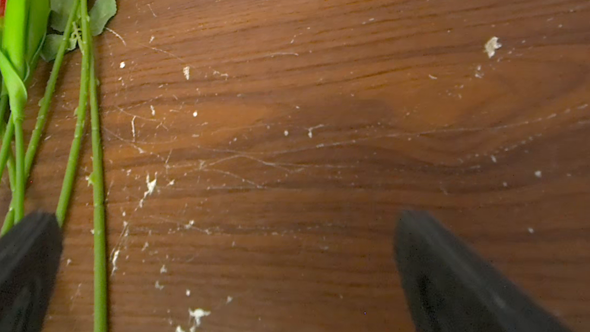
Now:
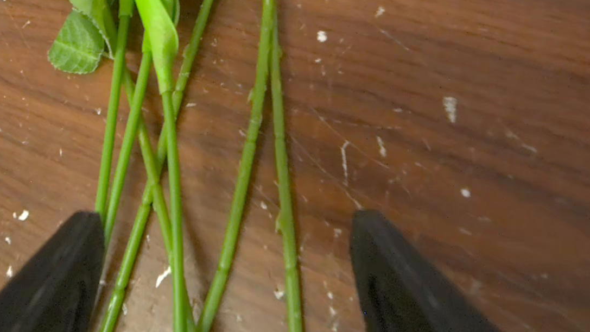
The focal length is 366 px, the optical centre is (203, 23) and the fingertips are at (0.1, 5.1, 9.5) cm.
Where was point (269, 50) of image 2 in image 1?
[87, 80]
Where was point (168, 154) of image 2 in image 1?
[23, 166]
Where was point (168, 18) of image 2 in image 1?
[18, 78]
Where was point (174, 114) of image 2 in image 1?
[30, 143]
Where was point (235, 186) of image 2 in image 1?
[66, 169]
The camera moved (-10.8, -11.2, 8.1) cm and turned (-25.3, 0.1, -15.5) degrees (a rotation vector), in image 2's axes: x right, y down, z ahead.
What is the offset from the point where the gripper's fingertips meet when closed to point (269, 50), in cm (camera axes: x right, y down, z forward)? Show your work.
Same point in image 1: (87, 80)
Lens distortion: small
Corrected for the turn = (87, 80) rotated by (25.3, -0.1, 15.5) degrees = (92, -119)
Parallax in x = 92 - 269 = -177 px
Pixels from centre = 92 - 203 = -111 px
Depth = (focal length * move right - pixels from centre * move ahead) / parallax = (366 * (-10.8) - (-111) * 8.1) / (-177) = (-3952.8 - (-899.1)) / (-177) = -3053.7 / (-177) = 17.3 cm
Right of the camera = (x - centre x) * depth / focal length = (269 - 203) * 17.3 / 366 = 3.1 cm
Down from the camera = (y - centre y) * depth / focal length = (50 - 23) * 17.3 / 366 = 1.3 cm
Offset = (right, down, depth) - fingertips = (3.1, 1.3, 17.3) - (0.1, 5.1, 9.5) = (3.0, -3.8, 7.8) cm
Between the fingers? no
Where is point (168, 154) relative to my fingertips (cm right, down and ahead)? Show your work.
Same point in image 1: (23, 166)
Lens distortion: small
Corrected for the turn = (23, 166) rotated by (25.3, -0.1, 15.5) degrees = (20, -51)
Parallax in y = -51 - 154 = -205 px
Pixels from centre = -51 - 23 = -74 px
Depth = (focal length * move down - pixels from centre * move ahead) / parallax = (366 * (-11.2) - (-74) * 8.1) / (-205) = (-4099.2 - (-599.4)) / (-205) = -3499.8 / (-205) = 17.1 cm
Right of the camera ~ -1.7 cm
Down from the camera ~ 5.7 cm
Offset = (right, down, depth) - fingertips = (-1.7, 5.7, 17.1) - (0.1, 5.1, 9.5) = (-1.8, 0.6, 7.6) cm
Between the fingers? no
